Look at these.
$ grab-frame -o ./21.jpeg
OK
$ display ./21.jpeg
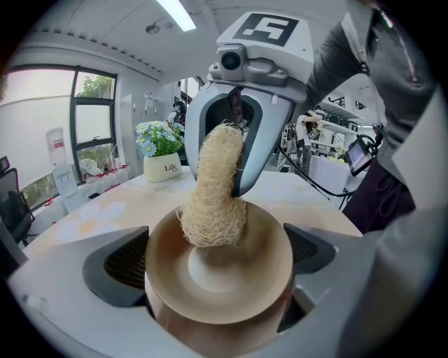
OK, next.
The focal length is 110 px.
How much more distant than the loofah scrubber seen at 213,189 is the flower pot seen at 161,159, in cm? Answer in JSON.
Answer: {"answer_cm": 20.3}
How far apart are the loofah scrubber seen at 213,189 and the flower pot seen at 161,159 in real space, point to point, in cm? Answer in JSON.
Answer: {"answer_cm": 26.8}
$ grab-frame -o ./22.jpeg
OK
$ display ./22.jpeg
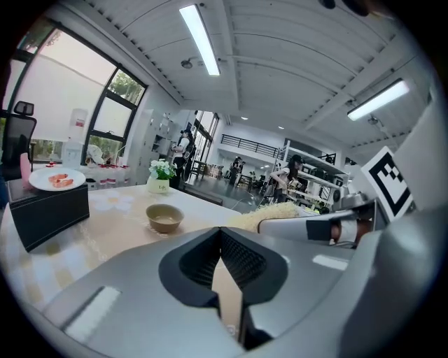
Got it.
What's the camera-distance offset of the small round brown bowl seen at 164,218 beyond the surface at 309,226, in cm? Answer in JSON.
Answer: {"answer_cm": 24.4}
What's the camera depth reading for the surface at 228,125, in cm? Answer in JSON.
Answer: {"answer_cm": 432.7}
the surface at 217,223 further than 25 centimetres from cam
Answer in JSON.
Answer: {"answer": true}
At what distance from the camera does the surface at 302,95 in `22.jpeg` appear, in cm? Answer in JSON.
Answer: {"answer_cm": 145.4}
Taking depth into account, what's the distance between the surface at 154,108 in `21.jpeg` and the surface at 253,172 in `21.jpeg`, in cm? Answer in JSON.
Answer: {"answer_cm": 272.9}
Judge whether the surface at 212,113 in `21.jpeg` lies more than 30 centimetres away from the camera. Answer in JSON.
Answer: {"answer": false}
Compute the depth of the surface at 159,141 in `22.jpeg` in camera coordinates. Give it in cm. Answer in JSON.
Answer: {"answer_cm": 230.2}
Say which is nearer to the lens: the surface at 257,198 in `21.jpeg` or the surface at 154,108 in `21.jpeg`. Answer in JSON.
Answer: {"answer": "surface at 257,198 in `21.jpeg`"}
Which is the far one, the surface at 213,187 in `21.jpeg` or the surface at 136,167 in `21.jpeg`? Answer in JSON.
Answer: {"answer": "surface at 136,167 in `21.jpeg`"}
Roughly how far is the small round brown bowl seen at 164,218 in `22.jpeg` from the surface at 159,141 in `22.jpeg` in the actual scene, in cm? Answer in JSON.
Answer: {"answer_cm": 259.3}
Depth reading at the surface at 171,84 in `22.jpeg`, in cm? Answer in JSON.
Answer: {"answer_cm": 214.7}
